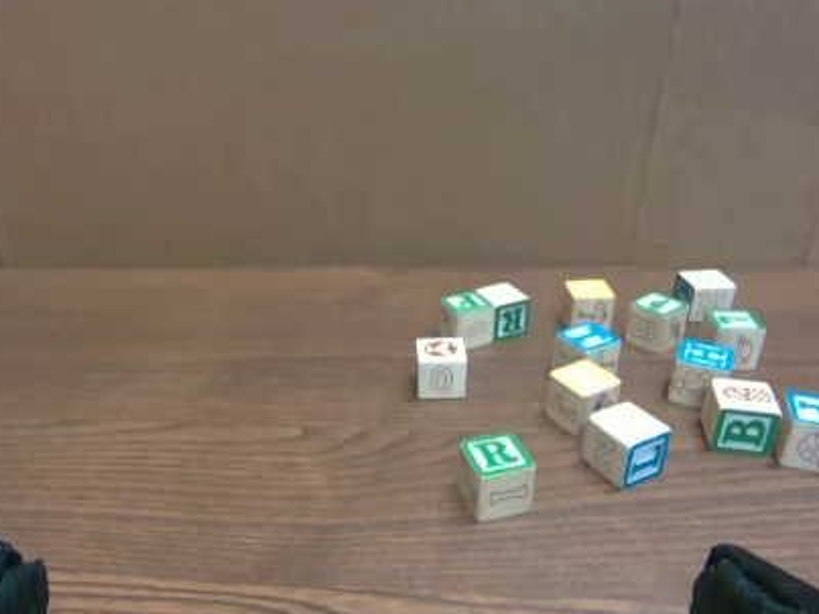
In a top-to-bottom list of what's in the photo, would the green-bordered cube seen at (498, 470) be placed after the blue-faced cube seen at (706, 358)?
yes

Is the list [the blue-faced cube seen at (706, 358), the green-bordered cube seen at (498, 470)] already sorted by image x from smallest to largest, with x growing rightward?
no

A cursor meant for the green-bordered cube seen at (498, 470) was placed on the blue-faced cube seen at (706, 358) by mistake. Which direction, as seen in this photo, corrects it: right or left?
left

